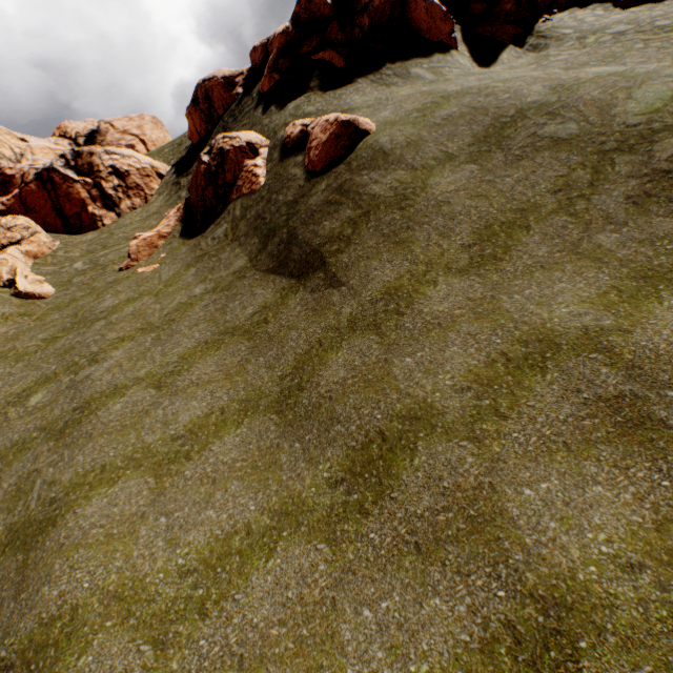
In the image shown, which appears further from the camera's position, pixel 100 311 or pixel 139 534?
pixel 100 311

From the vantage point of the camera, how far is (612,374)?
604 centimetres

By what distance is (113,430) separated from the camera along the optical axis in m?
9.00

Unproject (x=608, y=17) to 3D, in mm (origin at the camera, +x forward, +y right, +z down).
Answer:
(19203, 15513, -18213)

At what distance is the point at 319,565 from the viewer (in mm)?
5477

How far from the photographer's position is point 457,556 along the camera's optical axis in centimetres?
499

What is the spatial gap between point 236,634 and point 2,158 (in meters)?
62.7

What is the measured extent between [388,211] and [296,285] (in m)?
3.73

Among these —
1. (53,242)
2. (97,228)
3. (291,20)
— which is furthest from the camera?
(97,228)

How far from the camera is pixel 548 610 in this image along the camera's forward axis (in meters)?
4.27

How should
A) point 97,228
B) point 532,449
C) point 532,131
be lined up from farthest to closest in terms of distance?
point 97,228 → point 532,131 → point 532,449

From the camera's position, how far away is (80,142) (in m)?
51.2

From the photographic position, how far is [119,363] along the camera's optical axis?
11.5 meters

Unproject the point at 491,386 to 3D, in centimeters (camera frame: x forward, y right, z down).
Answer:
(656, 302, 97)

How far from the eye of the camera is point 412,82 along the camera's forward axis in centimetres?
1667

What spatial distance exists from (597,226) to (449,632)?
30.5 feet

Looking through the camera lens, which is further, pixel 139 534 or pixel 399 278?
pixel 399 278

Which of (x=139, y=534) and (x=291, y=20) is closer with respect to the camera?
(x=139, y=534)

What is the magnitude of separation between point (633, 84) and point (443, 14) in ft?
41.0

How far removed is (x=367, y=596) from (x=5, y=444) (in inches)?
465

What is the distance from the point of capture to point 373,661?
4500 mm

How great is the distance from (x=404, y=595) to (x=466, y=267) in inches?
284

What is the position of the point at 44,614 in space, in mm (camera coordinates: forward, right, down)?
(5762, -4996, 4762)
